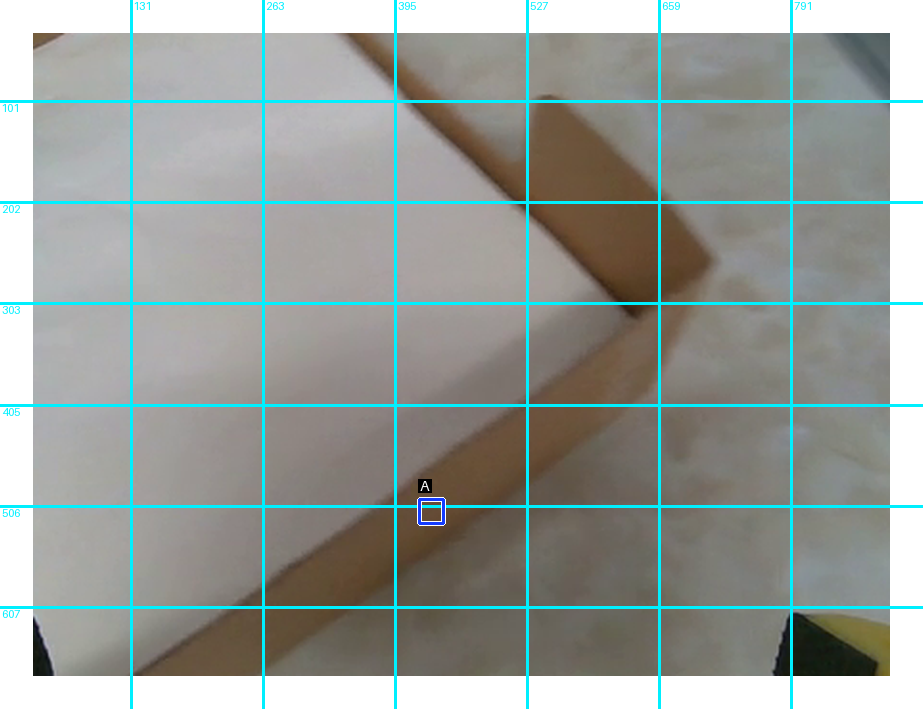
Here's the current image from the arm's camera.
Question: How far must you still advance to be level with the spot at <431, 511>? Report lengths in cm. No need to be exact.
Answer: about 6 centimetres

